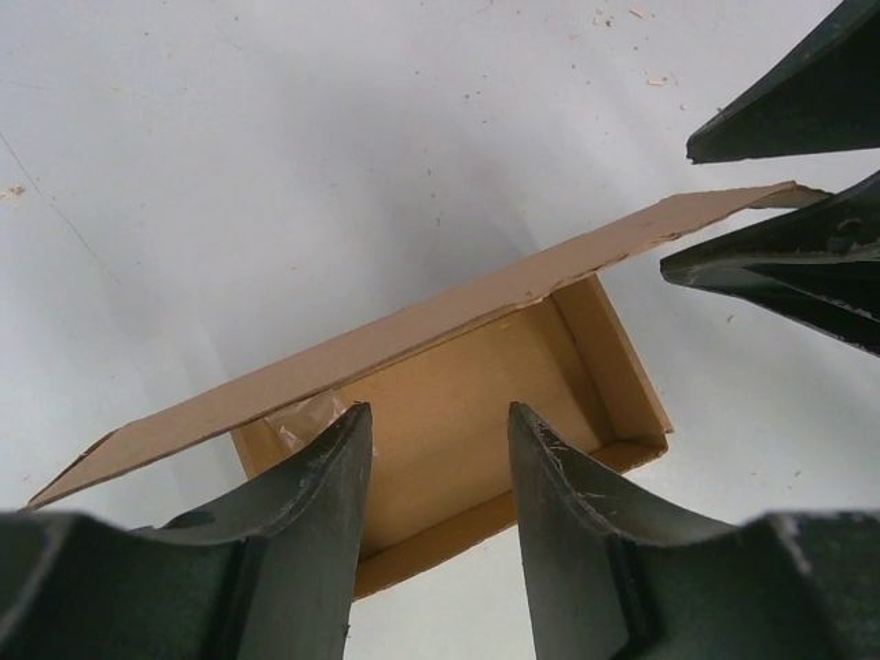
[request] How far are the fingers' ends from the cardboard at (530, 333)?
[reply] 16.2 centimeters
